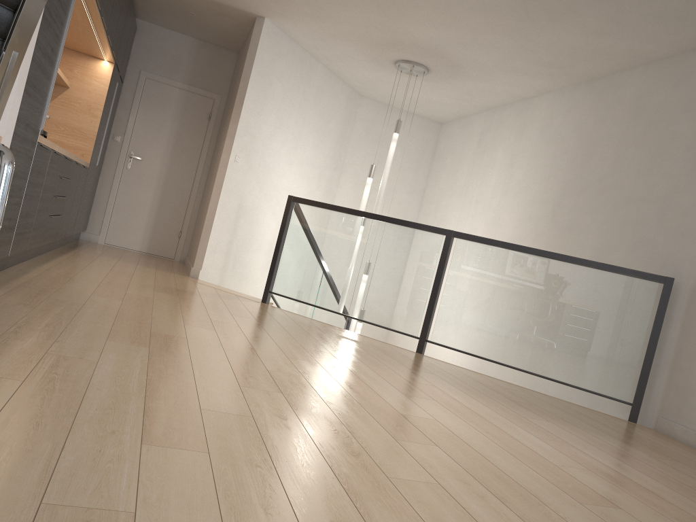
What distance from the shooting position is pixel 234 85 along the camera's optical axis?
22.4 ft

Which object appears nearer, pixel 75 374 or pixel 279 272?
pixel 75 374

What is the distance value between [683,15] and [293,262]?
3.45m

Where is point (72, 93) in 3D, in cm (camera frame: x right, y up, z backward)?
(-269, 164, -589)

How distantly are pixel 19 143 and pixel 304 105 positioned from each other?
4.18 m

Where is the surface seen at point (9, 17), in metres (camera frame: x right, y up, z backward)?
(-0.63, 0.45, -1.11)

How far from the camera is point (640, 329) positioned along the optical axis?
4086mm

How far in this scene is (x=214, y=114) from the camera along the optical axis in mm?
7477

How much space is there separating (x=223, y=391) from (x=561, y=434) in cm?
178

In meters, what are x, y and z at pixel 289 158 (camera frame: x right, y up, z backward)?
(-0.67, 1.18, -6.91)

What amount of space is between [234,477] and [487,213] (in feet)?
18.2

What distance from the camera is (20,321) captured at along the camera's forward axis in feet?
8.35

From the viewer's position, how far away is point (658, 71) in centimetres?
471

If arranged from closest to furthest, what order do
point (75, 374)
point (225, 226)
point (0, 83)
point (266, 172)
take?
point (0, 83) < point (75, 374) < point (225, 226) < point (266, 172)

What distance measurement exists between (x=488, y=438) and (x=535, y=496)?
0.61m

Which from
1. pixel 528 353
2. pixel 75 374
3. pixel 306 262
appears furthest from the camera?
pixel 306 262

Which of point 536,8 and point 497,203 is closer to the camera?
point 536,8

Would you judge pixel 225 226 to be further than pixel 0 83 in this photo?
Yes

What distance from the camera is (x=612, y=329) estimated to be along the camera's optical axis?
13.7ft

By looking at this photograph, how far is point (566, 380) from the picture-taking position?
168 inches

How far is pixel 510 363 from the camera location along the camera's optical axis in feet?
14.6

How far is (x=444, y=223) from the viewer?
7593mm

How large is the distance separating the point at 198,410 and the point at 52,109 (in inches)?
195
